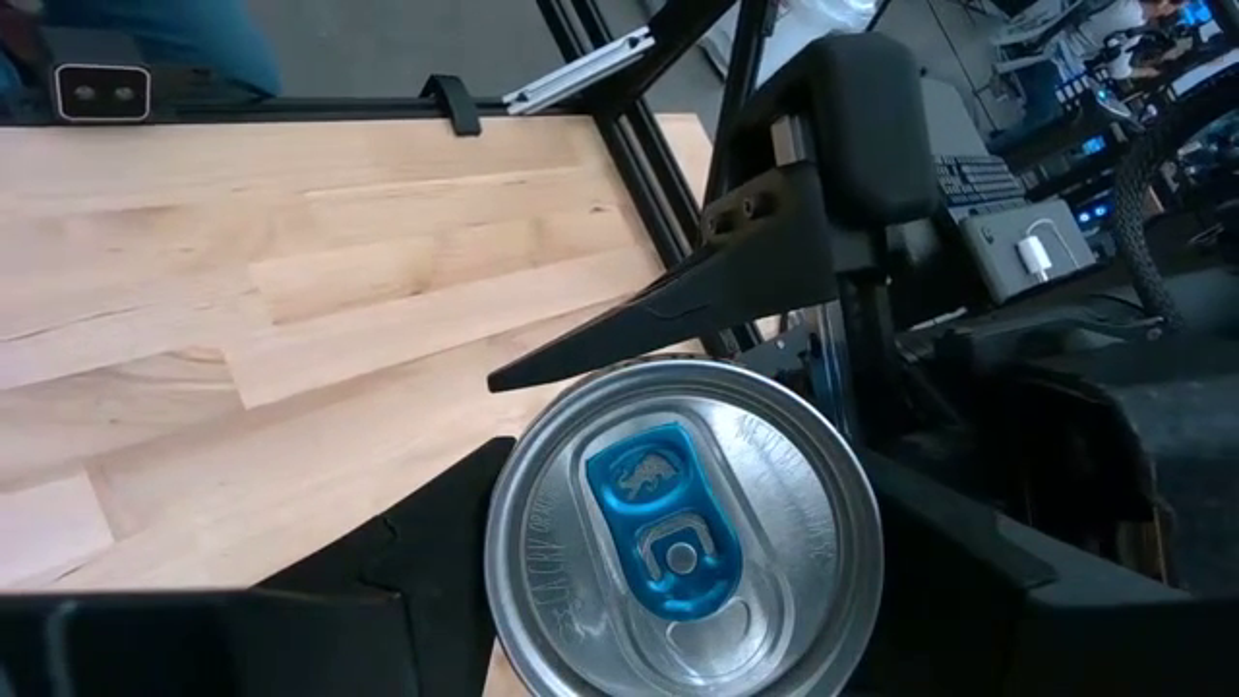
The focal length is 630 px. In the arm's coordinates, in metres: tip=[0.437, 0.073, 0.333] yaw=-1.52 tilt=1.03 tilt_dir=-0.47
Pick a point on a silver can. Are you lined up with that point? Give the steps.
Silver can: pixel (686, 531)
Going straight down, the gripper lands at: (245, 603)
Gap right in the picture ≈ -0.016 m (measured parallel to the ground, though from here the point appears right of the landing spot)
Gap up in the picture ≈ -0.017 m (measured parallel to the ground, though from here the point appears above the landing spot)
Picture right, in the arm's axes = (cos(yaw), sin(yaw)) = (cos(-1.52), sin(-1.52)) = (0.051, -0.999)
Picture up, in the arm's axes = (-sin(yaw), cos(yaw)) = (0.999, 0.051)
Move = gap right · picture right + gap up · picture up = -0.016 · (0.051, -0.999) + (-0.017) · (0.999, 0.051) = (-0.018, 0.015) m
New position = tip + move = (0.437, 0.073) + (-0.018, 0.015) = (0.419, 0.088) m
Length of the move = √((-0.018)² + 0.015²) = 0.023 m
Lined up (within 0.02 m)? 0.023 ≥ 0.02, so no
